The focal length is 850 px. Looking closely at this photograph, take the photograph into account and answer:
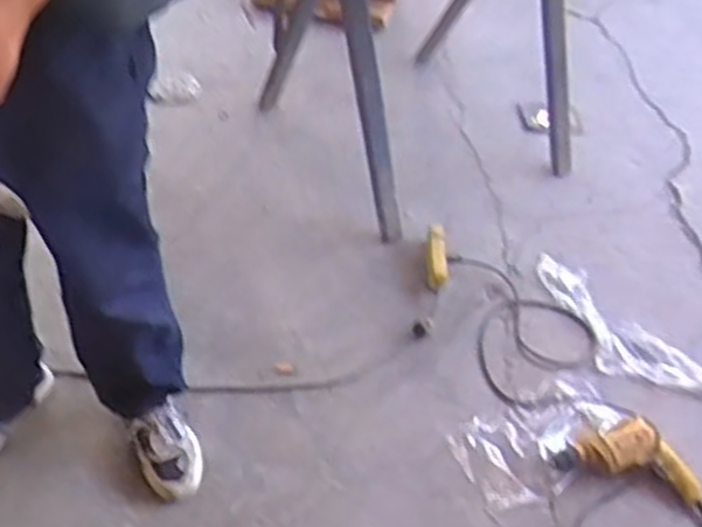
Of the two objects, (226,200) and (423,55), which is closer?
(226,200)

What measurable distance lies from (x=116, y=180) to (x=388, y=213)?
39.60 inches

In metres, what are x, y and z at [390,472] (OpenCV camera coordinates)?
(0.072, 0.380, 1.545)

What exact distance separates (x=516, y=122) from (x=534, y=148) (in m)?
0.095

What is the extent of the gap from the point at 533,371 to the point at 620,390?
6.52 inches

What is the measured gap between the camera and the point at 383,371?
1.683 meters

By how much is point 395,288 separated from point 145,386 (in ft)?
2.017

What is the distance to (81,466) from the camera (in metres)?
1.491

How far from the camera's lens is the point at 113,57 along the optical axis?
2.935ft

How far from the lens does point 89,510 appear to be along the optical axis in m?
1.415

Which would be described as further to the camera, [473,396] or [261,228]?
[261,228]

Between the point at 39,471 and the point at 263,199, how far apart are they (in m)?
0.761

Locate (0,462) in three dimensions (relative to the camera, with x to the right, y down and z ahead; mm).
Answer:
(-621, 352, 1471)

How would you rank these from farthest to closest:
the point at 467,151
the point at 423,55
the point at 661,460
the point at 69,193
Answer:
1. the point at 423,55
2. the point at 467,151
3. the point at 661,460
4. the point at 69,193

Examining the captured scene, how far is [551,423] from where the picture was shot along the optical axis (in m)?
1.619

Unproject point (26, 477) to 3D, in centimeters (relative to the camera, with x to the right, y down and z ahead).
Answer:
(-57.0, 37.5, 145.8)

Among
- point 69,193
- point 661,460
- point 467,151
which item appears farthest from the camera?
point 467,151

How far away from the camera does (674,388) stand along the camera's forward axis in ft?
5.561

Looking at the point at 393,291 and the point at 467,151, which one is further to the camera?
the point at 467,151

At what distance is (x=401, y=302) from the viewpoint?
1785 mm

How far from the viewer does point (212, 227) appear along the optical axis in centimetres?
181.2

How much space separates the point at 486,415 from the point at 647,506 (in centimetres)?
31.8

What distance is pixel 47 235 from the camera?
3.428 feet
